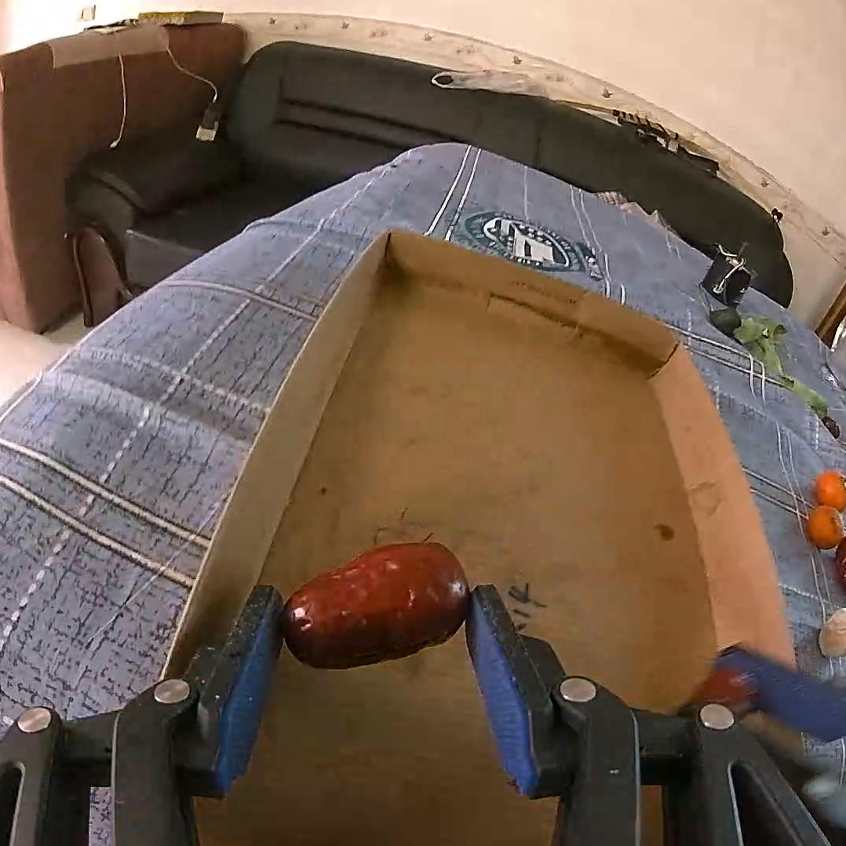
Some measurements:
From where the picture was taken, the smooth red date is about 107 mm away.
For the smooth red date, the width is 27 mm.
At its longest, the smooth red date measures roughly 47 mm.
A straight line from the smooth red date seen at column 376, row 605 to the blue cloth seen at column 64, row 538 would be 113 mm long.
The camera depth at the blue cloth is 141 mm.
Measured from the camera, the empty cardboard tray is 266 mm away.
